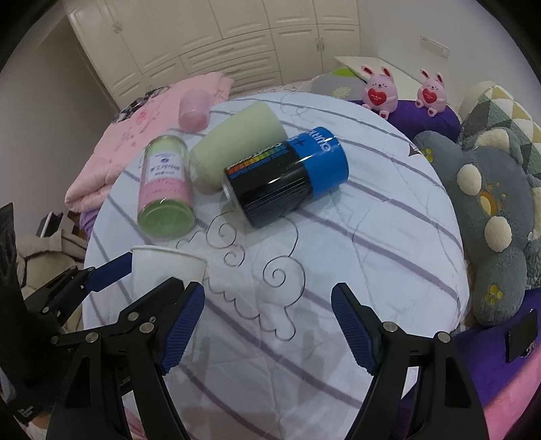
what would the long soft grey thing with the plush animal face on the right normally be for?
It looks like a plush toy or cushion, normally for cuddling or leaning on.

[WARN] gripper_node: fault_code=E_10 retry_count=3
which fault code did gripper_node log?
E_10

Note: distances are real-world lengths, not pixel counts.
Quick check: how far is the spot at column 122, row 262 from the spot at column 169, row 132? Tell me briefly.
approx 32.1 cm

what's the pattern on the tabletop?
Thin grey scrolls and scalloped curves with wider grey bands on a pale surface.

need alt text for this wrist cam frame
A black two-fingered gripper reaches over a round patterned table holding several cans and cups, with plush toys at the right.

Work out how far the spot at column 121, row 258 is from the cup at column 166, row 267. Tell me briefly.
I get 5.2 cm.

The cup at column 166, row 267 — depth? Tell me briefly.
About 14.7 cm from the camera.

